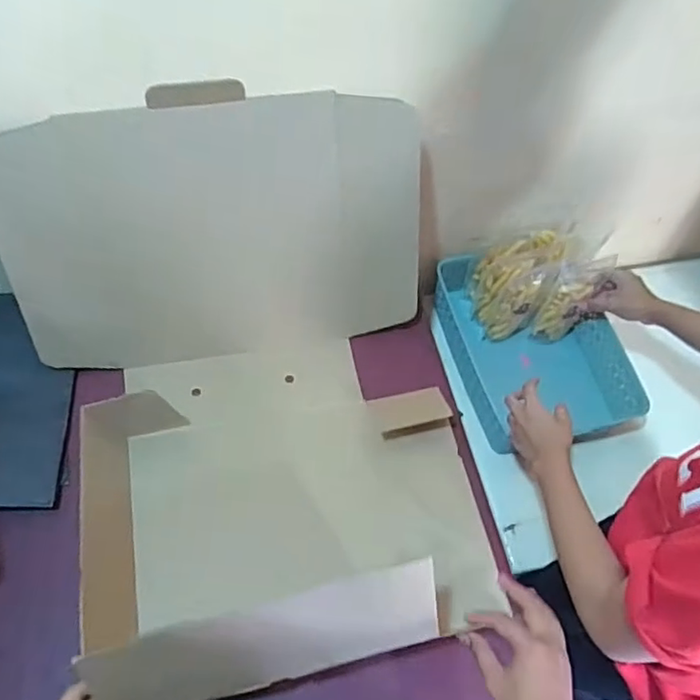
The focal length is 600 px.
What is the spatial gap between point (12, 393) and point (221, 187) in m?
0.36

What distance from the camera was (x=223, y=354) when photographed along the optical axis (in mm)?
796

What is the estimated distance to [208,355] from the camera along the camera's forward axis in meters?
0.79

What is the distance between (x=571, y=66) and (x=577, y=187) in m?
0.21

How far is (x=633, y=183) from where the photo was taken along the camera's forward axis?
0.98 metres

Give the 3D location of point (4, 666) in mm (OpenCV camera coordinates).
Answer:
(-366, 335, 586)

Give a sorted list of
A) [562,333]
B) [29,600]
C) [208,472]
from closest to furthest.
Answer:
[29,600] < [208,472] < [562,333]

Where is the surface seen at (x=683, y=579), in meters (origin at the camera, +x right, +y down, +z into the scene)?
(0.235, 0.164, 0.413)

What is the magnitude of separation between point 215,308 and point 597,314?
1.915 ft

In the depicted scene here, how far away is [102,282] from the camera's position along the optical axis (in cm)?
72.4

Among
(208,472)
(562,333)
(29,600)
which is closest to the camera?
(29,600)

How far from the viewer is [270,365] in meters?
0.80

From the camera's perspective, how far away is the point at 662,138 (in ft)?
3.06

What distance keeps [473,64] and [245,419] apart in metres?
0.53

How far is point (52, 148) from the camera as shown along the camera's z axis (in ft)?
2.16

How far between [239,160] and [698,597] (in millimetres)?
644

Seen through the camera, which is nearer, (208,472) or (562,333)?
(208,472)

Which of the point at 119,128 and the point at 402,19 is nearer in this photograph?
the point at 119,128

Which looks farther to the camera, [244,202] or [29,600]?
[244,202]

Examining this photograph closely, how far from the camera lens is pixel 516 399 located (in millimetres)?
778

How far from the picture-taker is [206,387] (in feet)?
2.57

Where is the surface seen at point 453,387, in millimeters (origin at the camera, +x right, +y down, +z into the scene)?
(160, 65, 945)

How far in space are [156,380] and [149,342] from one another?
0.165 feet
